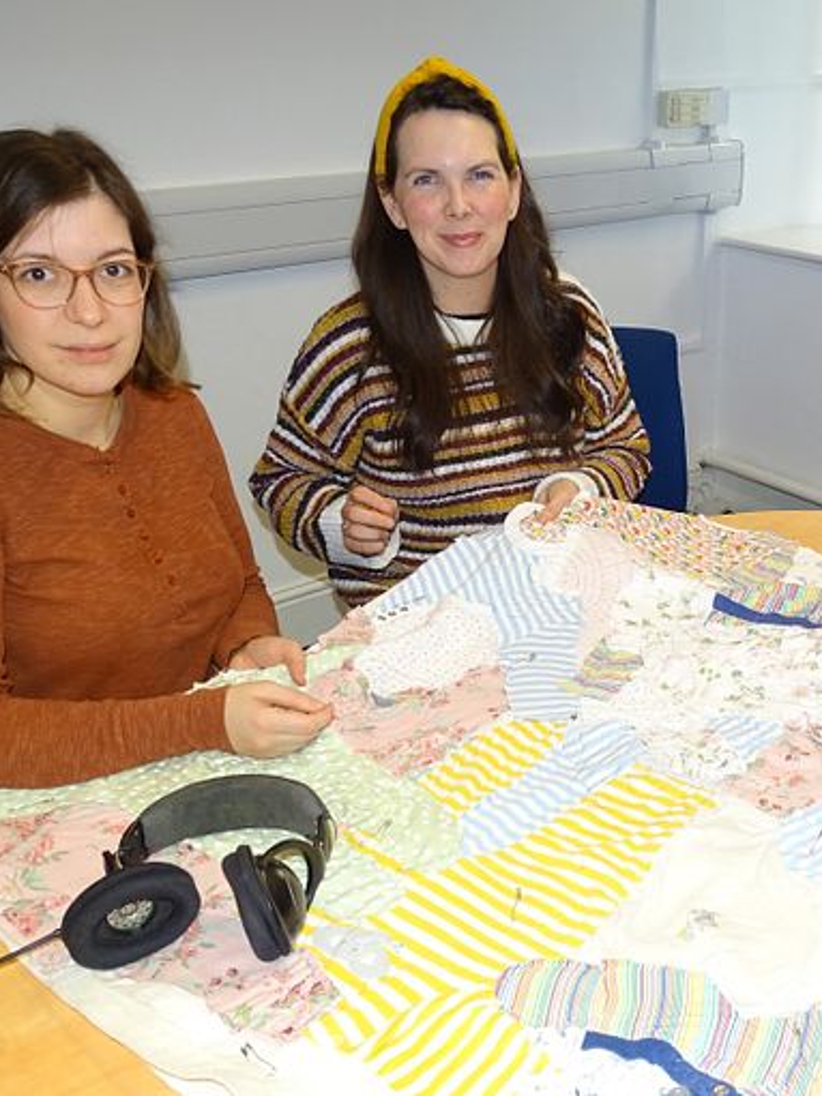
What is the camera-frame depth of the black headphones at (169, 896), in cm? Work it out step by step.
Edge pixels: (66, 908), (310, 906)
Real span parallel to the image plane ≈ 20.8 cm
Span in the image = sqrt((310 - 66)^2 + (908 - 906)^2) = 244 px
Focal length ≈ 1140 px
Distance = focal length * real span / span in the image = 1140 * 20.8 / 244 = 97.2 cm
